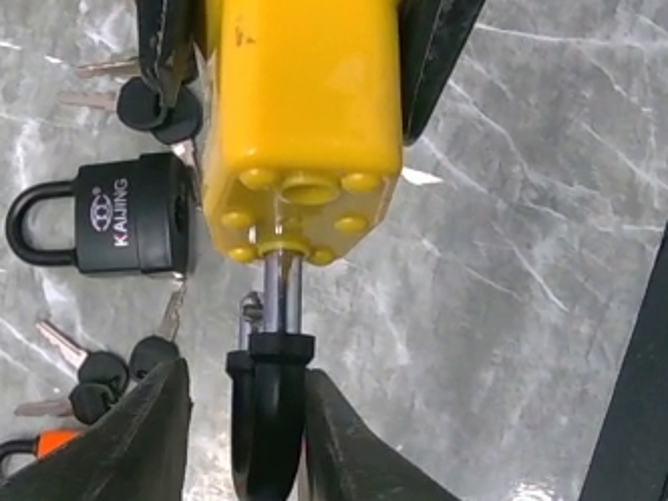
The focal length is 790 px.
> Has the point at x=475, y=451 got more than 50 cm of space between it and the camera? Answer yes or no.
No
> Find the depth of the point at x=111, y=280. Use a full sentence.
From the lens, the point at x=111, y=280 is about 37.9 cm away.
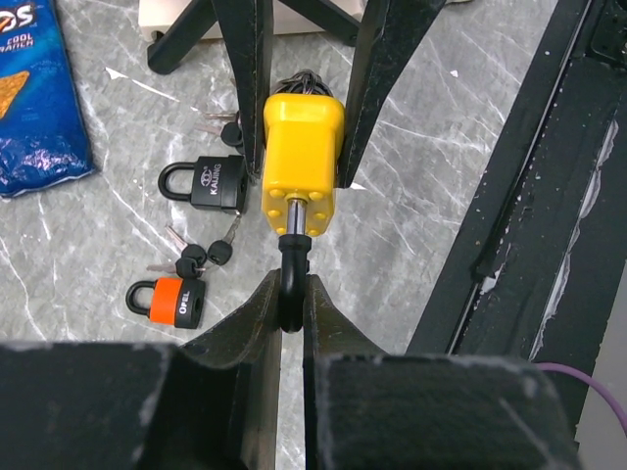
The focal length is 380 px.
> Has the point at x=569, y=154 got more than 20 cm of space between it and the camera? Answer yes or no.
Yes
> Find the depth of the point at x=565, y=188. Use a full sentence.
From the lens, the point at x=565, y=188 is about 39.3 cm away.
